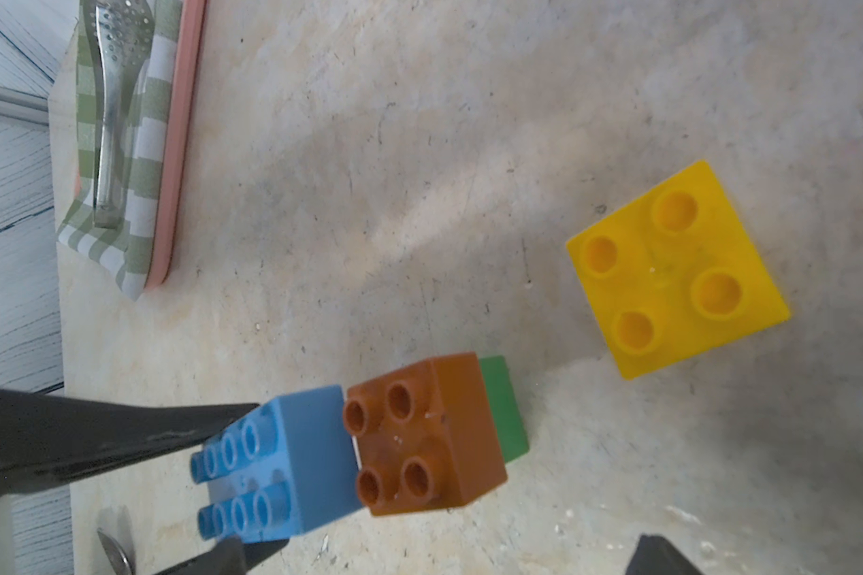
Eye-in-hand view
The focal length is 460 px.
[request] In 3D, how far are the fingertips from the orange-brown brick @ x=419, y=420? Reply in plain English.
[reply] About 1.0 inches from the orange-brown brick @ x=419, y=420.
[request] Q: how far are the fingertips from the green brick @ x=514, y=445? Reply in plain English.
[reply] 2.1 inches in a straight line.
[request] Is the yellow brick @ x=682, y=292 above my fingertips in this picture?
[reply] Yes.
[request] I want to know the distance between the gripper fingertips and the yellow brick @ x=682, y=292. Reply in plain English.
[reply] The yellow brick @ x=682, y=292 is 2.6 inches away.
